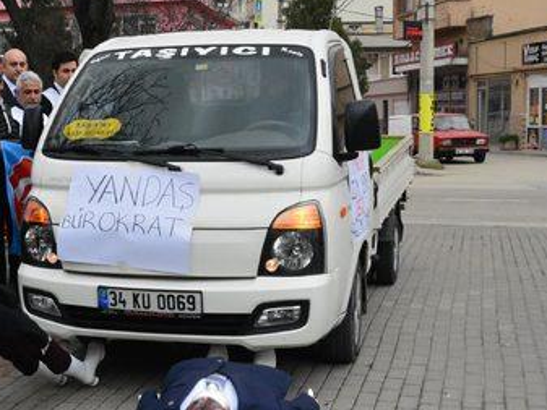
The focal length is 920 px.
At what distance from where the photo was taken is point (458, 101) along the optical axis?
4755cm

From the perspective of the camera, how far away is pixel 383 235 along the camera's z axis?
28.1 ft

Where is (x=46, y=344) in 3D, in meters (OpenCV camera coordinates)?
(-1.24, 0.76, 4.94)

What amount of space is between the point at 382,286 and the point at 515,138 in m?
32.6

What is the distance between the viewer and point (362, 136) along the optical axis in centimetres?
549

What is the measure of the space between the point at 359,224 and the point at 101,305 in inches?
74.9

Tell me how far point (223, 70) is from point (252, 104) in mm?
335

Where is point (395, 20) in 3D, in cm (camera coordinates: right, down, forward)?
(653, -1000, 5103)

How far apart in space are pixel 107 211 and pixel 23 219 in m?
0.62

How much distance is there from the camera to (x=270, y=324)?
5030 mm

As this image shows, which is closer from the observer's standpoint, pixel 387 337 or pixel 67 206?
pixel 67 206

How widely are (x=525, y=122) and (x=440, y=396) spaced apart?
1428 inches

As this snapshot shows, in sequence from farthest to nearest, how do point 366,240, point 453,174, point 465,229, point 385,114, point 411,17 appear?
point 385,114 > point 411,17 > point 453,174 > point 465,229 > point 366,240

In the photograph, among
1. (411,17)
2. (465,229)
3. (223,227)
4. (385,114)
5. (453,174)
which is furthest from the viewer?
(385,114)

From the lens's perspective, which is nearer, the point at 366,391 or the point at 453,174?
the point at 366,391

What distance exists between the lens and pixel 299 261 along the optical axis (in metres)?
5.08

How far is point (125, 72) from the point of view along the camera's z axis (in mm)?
5958

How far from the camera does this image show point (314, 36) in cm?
623

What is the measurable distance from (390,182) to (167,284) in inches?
150

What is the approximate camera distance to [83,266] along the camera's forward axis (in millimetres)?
5147

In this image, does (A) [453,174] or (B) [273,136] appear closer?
(B) [273,136]

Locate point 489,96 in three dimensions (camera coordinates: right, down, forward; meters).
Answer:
(9.92, -5.02, 44.00)

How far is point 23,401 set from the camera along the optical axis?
525 centimetres
